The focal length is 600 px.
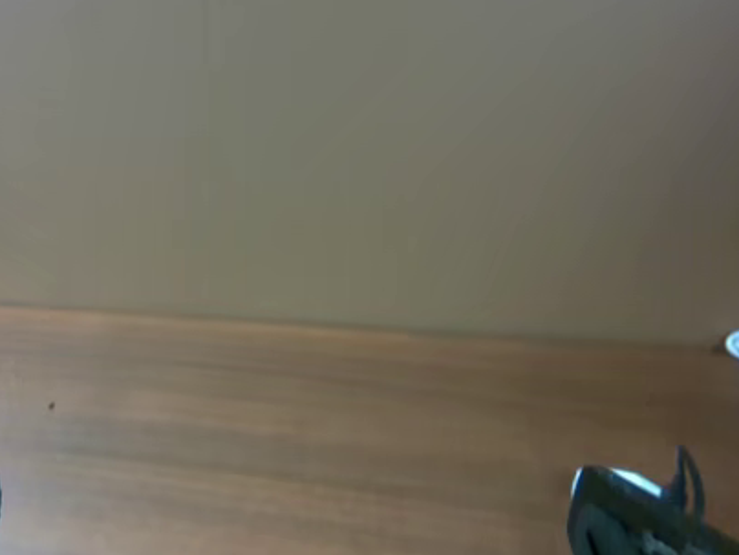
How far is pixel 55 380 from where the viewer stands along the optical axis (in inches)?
22.90

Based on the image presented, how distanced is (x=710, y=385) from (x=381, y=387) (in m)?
0.311

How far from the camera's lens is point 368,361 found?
2.062 ft

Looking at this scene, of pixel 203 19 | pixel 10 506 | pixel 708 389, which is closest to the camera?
pixel 10 506

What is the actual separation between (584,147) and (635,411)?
0.803ft

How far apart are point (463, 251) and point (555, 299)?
11.0cm

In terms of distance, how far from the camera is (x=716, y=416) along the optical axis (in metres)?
0.572

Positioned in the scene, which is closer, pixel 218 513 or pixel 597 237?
pixel 218 513

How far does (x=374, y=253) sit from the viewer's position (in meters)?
0.643

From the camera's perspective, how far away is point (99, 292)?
2.261ft

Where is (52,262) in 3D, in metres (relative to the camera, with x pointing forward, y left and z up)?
(0.675, 0.385, 0.018)

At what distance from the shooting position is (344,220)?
62.7 centimetres

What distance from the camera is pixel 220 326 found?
0.677 metres

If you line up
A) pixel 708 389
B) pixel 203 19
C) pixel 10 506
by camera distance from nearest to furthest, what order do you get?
pixel 10 506, pixel 203 19, pixel 708 389

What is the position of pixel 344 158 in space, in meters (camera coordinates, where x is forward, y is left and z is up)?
(0.595, 0.026, 0.119)

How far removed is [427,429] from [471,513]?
93mm

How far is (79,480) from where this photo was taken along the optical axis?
18.42 inches

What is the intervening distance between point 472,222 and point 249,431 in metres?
0.301

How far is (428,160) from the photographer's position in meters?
0.592

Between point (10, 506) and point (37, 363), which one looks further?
point (37, 363)

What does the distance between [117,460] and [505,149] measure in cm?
45.4

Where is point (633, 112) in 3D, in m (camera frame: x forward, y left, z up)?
(0.561, -0.231, 0.146)
